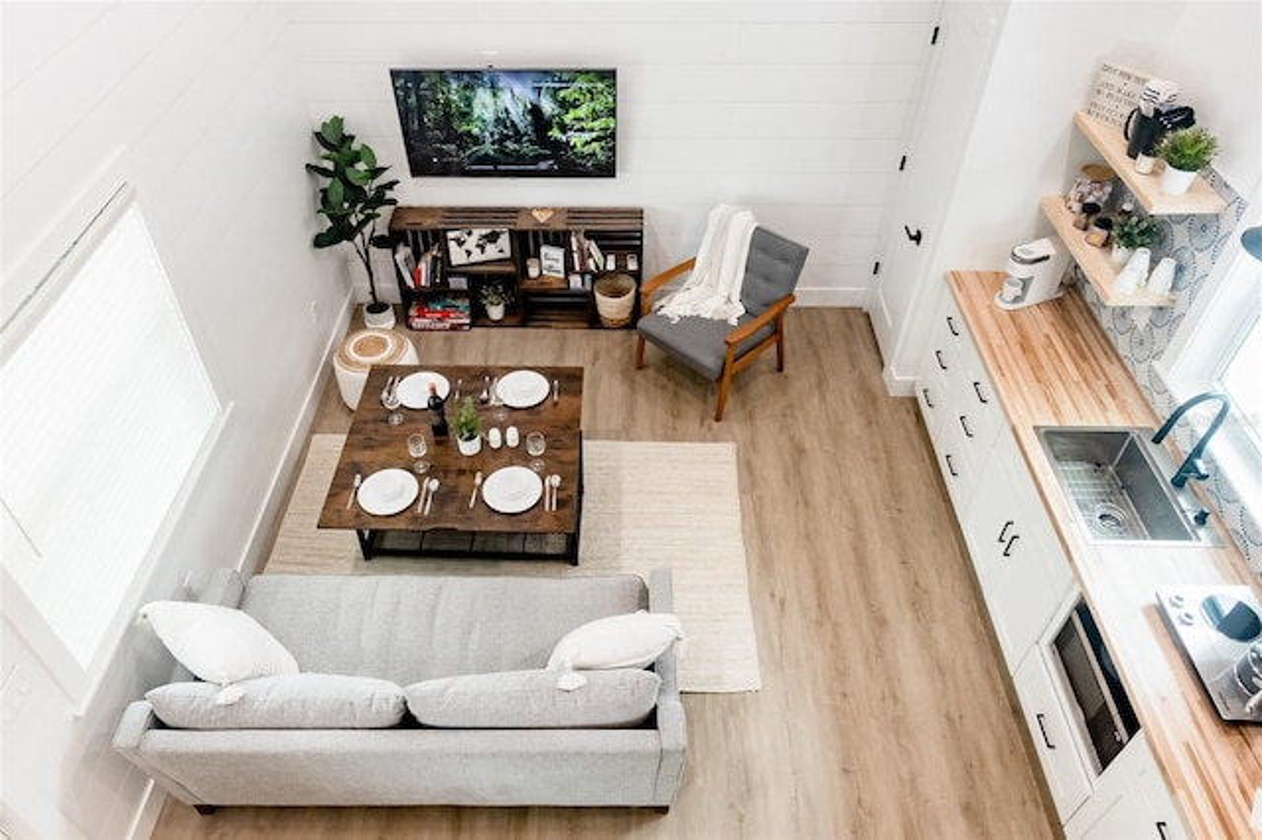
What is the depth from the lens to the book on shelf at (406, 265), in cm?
486.9
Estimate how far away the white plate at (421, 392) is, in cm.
391.4
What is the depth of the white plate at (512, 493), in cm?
351.1
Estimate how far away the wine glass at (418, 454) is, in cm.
361.1
